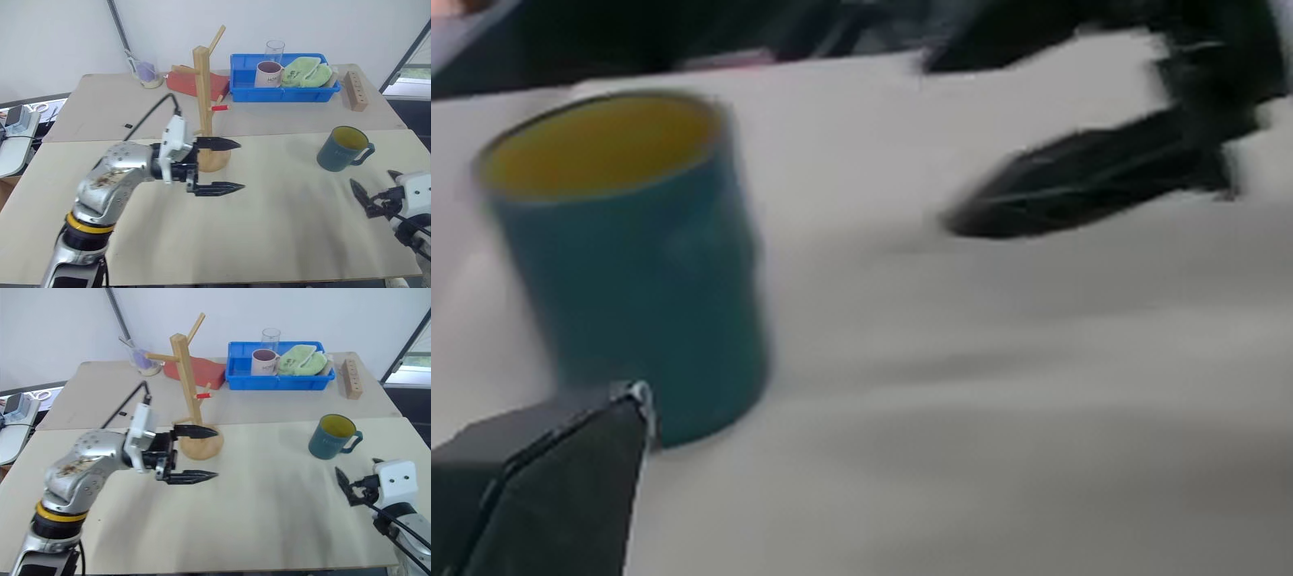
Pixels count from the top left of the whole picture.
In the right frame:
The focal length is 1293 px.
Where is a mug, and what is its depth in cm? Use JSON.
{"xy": [627, 262], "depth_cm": 37.3}
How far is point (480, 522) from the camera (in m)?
0.073
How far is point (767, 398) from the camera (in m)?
0.438
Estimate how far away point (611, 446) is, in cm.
9.5
